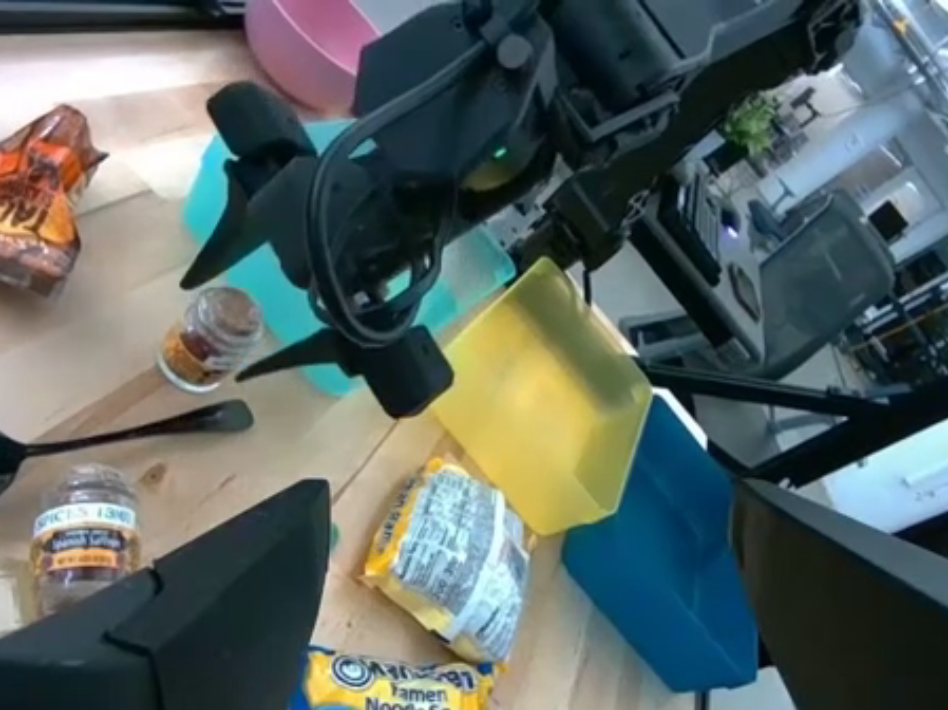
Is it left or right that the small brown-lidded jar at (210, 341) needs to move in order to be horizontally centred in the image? right
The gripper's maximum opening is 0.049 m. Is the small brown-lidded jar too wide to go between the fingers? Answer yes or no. no
